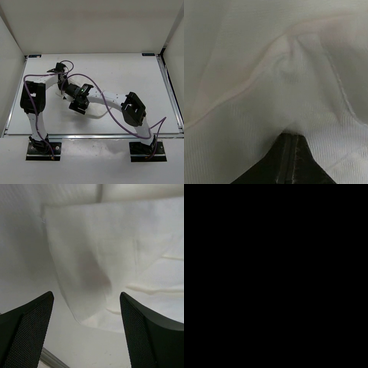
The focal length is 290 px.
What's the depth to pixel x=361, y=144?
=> roughly 15.0 centimetres
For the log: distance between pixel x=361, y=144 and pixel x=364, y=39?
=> roughly 5.8 centimetres
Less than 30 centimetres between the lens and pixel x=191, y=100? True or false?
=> true
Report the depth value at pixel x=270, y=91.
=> roughly 13.4 centimetres
